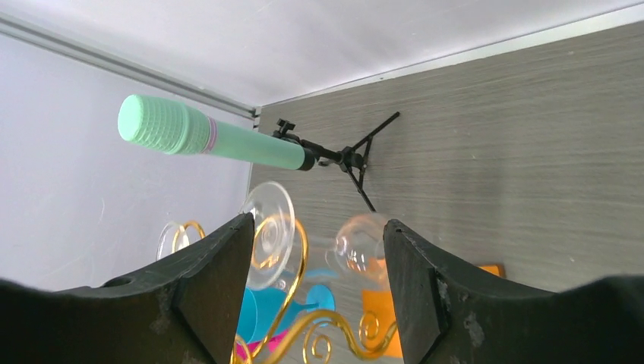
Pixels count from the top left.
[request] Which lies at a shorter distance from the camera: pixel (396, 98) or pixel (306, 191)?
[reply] pixel (396, 98)
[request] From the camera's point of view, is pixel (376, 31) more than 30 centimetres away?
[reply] yes
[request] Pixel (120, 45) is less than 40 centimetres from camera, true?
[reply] no
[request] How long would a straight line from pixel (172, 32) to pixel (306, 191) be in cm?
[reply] 37.7 centimetres
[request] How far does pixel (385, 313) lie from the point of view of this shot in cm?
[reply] 49.0 centimetres
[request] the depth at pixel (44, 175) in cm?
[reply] 61.5 centimetres
